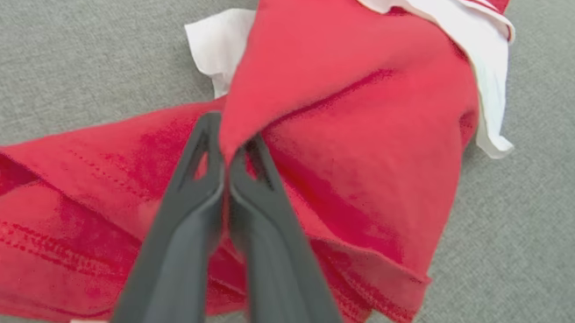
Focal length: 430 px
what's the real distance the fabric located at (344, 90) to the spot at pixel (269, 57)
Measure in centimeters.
2.7
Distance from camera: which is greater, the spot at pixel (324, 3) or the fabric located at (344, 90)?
spot at pixel (324, 3)
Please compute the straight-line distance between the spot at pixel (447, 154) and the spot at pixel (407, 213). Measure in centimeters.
3.3
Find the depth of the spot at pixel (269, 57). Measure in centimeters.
14.0
